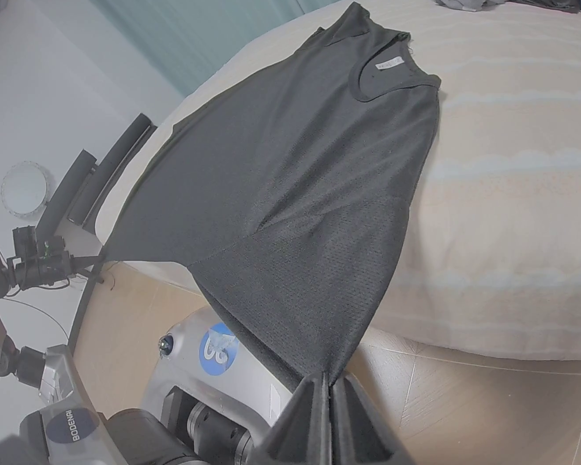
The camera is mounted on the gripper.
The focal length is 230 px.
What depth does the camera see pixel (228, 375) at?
roughly 0.314 m

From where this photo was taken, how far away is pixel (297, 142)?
roughly 0.221 m

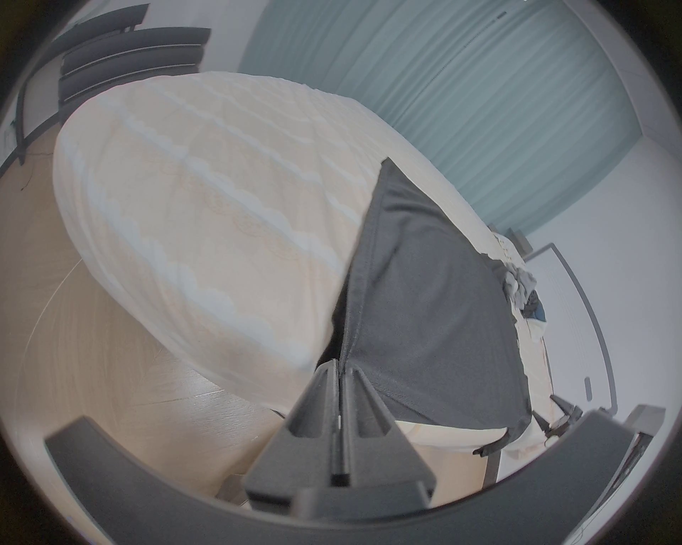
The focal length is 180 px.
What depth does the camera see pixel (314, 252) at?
roughly 0.145 m

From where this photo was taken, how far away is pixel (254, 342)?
roughly 0.105 m

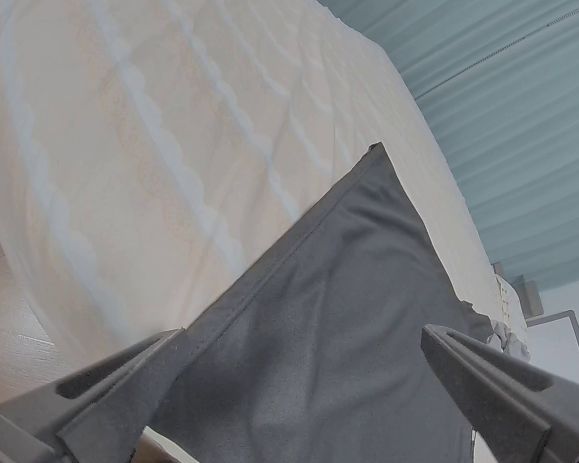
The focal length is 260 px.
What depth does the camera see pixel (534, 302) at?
roughly 1.345 m

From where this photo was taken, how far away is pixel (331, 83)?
roughly 0.375 m

